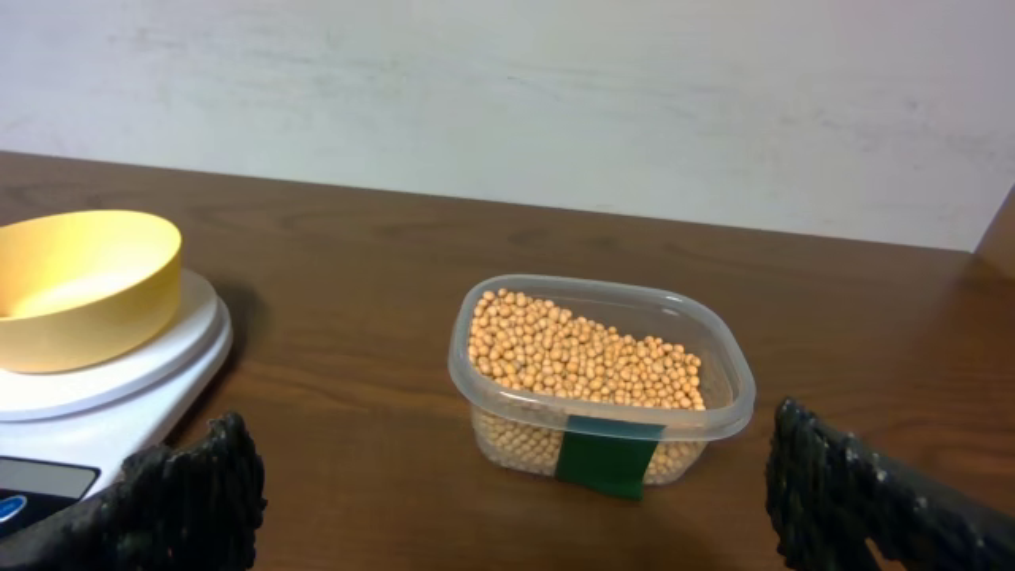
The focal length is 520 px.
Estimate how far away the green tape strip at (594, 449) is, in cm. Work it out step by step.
True span: about 4.4 cm
Edge pixels: (564, 442), (647, 463)
Span in pixels = sqrt((647 - 564)^2 + (463 - 442)^2) = 86 px
Depth = focal length * true span / span in pixels = 520 * 4.4 / 86 = 26.6 cm
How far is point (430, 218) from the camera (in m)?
0.561
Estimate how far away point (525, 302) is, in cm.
31.8
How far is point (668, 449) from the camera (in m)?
0.262
